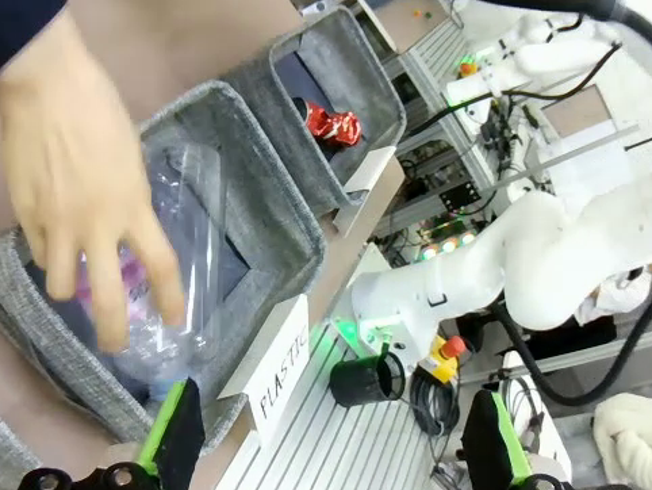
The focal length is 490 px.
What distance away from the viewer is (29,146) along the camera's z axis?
22.6 cm

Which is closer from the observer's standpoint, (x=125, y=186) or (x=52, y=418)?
(x=125, y=186)

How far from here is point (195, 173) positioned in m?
0.507

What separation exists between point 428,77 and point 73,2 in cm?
138.4

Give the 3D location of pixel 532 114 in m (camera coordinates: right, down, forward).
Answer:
(1.072, -0.687, 2.345)

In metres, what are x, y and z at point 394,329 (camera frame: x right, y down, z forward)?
(0.121, 0.147, 0.846)

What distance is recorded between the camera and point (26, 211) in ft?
0.792

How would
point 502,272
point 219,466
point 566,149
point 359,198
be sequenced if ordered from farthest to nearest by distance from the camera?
point 566,149
point 502,272
point 359,198
point 219,466

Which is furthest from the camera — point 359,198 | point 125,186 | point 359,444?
point 359,444

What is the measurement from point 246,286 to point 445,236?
1681mm

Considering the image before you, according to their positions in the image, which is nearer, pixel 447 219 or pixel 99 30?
pixel 99 30

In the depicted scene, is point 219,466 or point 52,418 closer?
point 52,418

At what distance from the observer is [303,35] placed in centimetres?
74.1

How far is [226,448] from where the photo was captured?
44.5cm

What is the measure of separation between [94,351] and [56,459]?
0.099m

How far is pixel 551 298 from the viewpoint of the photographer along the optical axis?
60.6cm

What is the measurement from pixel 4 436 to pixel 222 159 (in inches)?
13.85

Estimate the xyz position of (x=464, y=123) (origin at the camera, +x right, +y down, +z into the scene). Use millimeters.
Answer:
(514, -451, 1737)

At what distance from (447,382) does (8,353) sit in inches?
34.25

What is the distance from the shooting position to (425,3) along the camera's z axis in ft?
5.990

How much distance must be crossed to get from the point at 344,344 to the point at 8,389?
607 mm

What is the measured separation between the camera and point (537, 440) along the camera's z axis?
42.25 inches

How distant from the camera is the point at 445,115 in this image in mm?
1727
